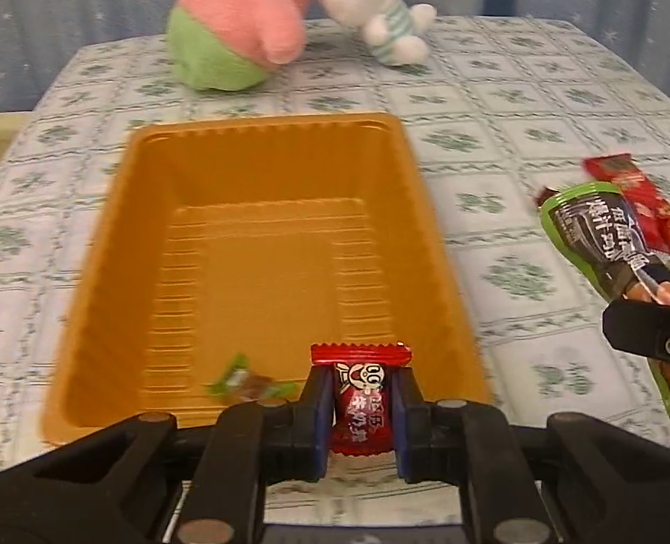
Does the spot at pixel (310, 255) appear deeper in the image than the spot at pixel (564, 452)? -> Yes.
depth of the spot at pixel (280, 367)
A rough figure will do. Tell me briefly. -> I'd estimate 32 cm.
Please compute the straight-line distance between the spot at pixel (615, 475) and the spot at pixel (280, 367). A rough figure will do. Tell me briefly. -> My estimate is 26 cm.
Give an estimate of the distance between the spot at pixel (310, 255) and the spot at pixel (499, 289). A rough figure will do. Tell me briefly. -> About 14 cm, straight-line.
Which is nearer to the camera, would you say: the spot at pixel (38, 119) or the spot at pixel (307, 438)? Tell me briefly. -> the spot at pixel (307, 438)
Could you estimate how far the spot at pixel (615, 475) is from the camera? A rough figure will do. Tell me briefly. -> Close to 7 cm.
Work out how far the spot at pixel (564, 452) is from the spot at pixel (307, 438). A rough figure will do. Tell me briefly. -> 5 cm or so.
distance from camera to the spot at pixel (499, 289)? A rough figure will do. Tell me briefly. -> 36 cm from the camera.
